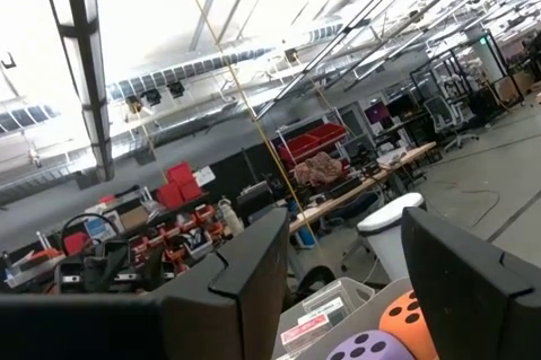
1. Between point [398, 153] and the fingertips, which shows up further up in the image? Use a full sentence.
In the image, point [398, 153] appears further up.
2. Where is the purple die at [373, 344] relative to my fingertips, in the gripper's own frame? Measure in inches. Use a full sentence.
The fingertips will meet the purple die at [373, 344] after a gripper-frame move of 2.1 in to the right, 9.7 in down and 7.1 in forward.
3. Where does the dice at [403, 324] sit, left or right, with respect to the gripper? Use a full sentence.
Measured against the claw, the dice at [403, 324] lies right.
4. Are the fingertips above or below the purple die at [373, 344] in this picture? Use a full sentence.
In the picture, the fingertips are above the purple die at [373, 344].
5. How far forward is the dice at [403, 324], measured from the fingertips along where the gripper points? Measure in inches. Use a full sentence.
The gripper's remaining advance to be level with the dice at [403, 324] is 7.6 in.
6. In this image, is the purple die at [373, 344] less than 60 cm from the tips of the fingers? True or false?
True.
